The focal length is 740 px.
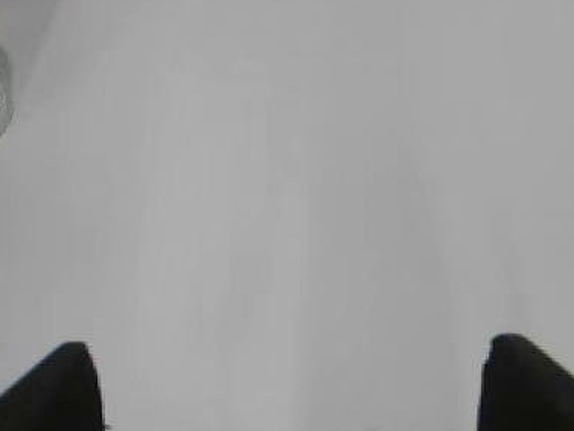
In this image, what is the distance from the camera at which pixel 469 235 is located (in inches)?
12.49

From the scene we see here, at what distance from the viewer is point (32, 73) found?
0.390m

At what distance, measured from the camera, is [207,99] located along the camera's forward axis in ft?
1.226

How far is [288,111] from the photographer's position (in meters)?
0.367

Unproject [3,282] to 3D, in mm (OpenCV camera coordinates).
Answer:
(-117, 28, 313)

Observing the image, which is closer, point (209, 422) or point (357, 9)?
point (209, 422)

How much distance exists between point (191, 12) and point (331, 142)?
0.402 feet

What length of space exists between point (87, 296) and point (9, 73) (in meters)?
0.147

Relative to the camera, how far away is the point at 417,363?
283mm

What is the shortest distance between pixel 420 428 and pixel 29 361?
0.495 ft

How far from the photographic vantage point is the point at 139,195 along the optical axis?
338mm

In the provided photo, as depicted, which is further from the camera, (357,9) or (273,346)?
(357,9)

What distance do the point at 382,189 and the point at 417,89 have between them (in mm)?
67

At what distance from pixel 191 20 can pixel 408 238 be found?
18.1 cm

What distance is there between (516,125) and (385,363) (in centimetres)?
14.1

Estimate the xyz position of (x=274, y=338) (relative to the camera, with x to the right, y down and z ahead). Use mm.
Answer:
(-5, 48, 292)

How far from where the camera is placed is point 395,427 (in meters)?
0.268

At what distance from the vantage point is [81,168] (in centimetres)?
35.0

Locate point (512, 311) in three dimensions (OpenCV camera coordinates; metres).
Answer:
(0.089, 0.038, 0.294)

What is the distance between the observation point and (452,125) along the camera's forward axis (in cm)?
35.6
